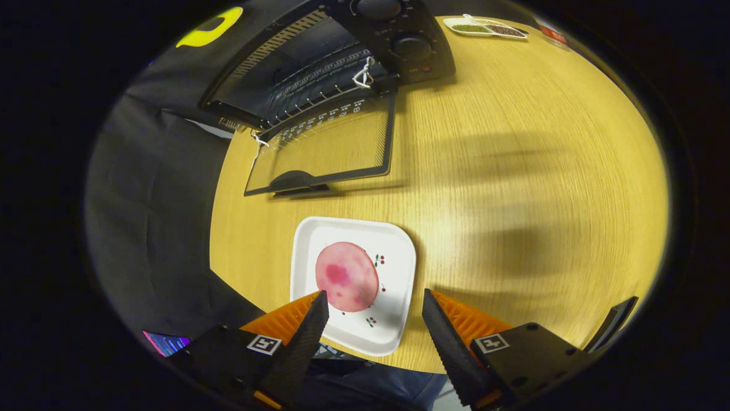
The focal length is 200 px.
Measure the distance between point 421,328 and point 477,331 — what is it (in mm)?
104

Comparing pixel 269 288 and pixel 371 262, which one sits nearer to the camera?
pixel 371 262

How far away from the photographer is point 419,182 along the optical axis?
7.26 inches

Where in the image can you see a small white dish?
(485, 27)

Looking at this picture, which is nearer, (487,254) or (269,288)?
(487,254)

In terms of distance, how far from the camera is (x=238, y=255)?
1.170ft

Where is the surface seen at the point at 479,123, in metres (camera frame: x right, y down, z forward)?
(0.114, -0.097, 0.158)

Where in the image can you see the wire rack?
(315, 81)

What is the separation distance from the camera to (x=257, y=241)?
31.6cm

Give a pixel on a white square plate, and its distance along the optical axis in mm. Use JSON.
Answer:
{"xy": [386, 246], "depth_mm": 182}

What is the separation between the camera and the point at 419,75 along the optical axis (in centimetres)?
19.9

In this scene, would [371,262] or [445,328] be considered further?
[371,262]

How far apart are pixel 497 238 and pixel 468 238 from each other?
27 mm

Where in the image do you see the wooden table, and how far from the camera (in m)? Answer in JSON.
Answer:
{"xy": [520, 173], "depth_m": 0.133}

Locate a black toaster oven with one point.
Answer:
(373, 32)

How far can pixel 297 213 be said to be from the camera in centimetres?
26.8

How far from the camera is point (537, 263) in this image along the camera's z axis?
0.365ft

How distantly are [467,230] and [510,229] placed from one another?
0.133 ft

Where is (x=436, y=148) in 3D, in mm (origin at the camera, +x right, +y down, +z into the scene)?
(70, -65, 180)

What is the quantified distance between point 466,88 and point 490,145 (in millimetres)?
94

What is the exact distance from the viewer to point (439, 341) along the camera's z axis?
0.082m

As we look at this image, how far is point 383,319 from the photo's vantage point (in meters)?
0.169
